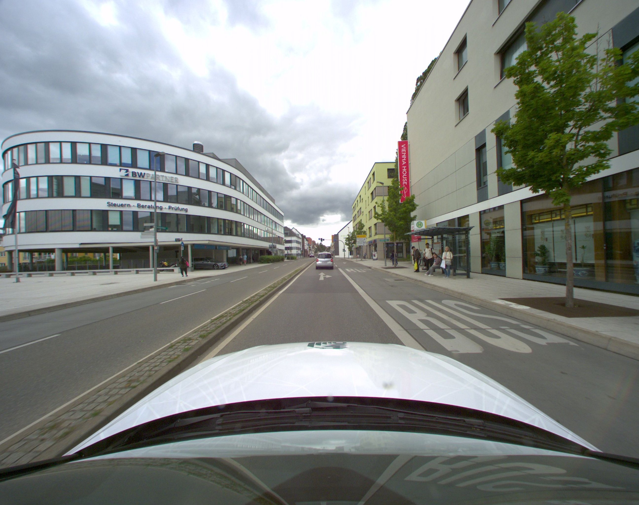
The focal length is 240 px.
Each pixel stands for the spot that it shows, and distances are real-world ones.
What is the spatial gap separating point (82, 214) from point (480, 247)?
123ft

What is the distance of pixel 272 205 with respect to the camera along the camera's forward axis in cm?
6292

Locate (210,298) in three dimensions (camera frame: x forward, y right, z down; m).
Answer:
(8.80, -4.17, 1.71)

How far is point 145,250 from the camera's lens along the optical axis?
33386 mm

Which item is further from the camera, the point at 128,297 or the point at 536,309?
the point at 128,297

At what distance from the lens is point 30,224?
26.1m

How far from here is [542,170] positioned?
6052 millimetres

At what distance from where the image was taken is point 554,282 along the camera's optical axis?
9.02 m

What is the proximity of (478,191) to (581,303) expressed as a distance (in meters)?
8.74

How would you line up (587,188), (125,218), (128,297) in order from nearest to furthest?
1. (587,188)
2. (128,297)
3. (125,218)

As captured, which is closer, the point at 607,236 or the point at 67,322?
the point at 67,322

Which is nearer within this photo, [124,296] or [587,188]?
[587,188]

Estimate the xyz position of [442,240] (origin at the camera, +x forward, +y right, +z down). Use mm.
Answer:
(13761, 6843, -617)

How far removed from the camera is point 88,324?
5.82 metres

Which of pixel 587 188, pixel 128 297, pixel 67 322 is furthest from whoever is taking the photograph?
pixel 128 297

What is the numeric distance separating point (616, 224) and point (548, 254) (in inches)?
106

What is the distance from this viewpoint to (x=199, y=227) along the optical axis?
36065 millimetres

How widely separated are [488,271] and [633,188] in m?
6.54

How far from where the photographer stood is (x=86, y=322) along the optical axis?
5.96 m

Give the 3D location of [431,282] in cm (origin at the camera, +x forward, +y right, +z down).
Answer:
(1060, 478, 136)

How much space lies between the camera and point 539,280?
31.5ft

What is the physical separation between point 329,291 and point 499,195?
31.5ft

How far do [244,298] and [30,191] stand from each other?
35.3 meters
